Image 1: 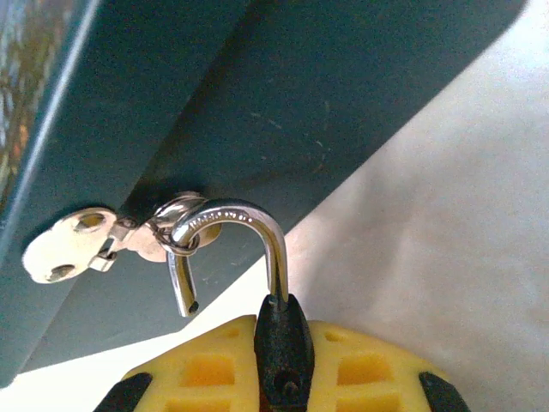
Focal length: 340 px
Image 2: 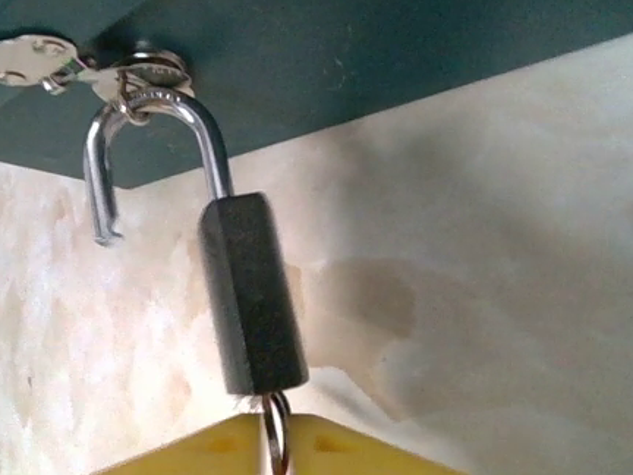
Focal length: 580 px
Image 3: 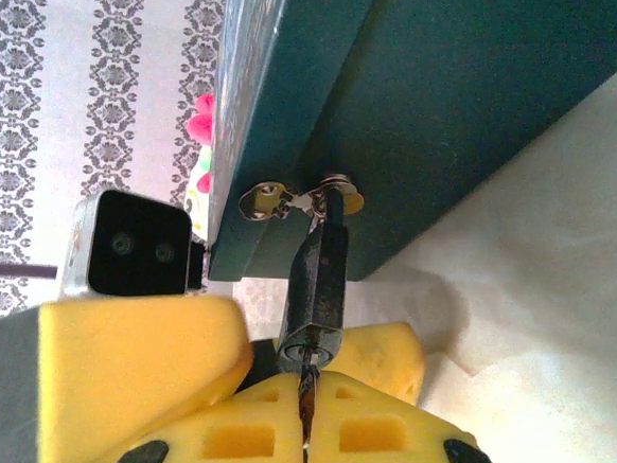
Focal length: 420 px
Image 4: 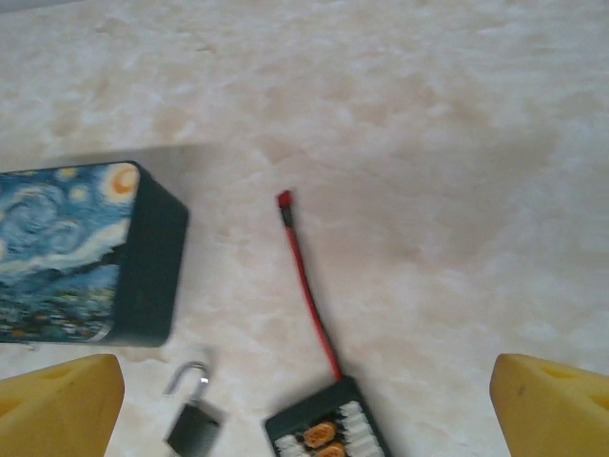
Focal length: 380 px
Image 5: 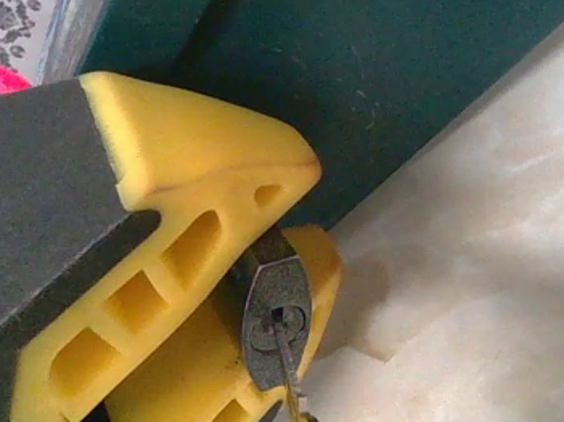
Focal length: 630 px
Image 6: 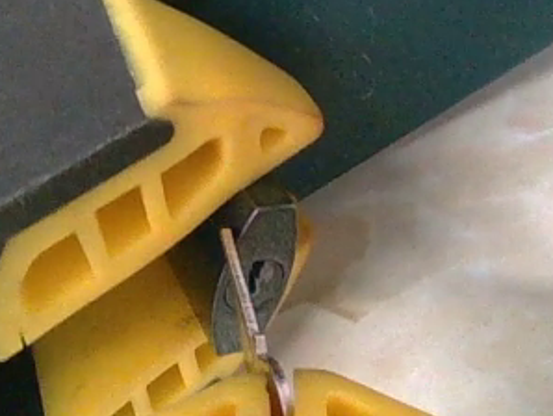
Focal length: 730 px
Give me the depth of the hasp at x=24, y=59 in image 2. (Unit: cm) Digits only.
9.0
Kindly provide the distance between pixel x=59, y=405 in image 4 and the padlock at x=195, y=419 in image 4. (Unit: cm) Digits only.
21.7
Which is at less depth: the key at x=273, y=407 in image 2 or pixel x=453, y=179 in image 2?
key at x=273, y=407 in image 2
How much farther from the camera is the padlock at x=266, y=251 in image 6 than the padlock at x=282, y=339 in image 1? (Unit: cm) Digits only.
5.1
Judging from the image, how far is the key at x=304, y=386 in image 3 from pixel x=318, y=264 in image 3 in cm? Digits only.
2.7
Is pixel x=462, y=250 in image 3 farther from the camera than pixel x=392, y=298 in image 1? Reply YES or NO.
YES.
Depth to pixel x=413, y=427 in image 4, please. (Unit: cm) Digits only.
23.9
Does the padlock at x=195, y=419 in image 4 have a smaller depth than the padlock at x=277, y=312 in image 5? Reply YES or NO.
NO.
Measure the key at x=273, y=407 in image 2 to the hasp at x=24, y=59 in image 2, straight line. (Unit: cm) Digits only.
6.9
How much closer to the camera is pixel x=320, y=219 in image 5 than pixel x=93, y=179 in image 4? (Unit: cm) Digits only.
10.6
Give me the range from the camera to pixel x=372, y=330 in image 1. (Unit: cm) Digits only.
8.9
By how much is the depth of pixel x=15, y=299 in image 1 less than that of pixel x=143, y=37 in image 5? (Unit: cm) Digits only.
4.3
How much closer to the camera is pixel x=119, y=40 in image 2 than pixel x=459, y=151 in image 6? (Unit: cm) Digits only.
6.9
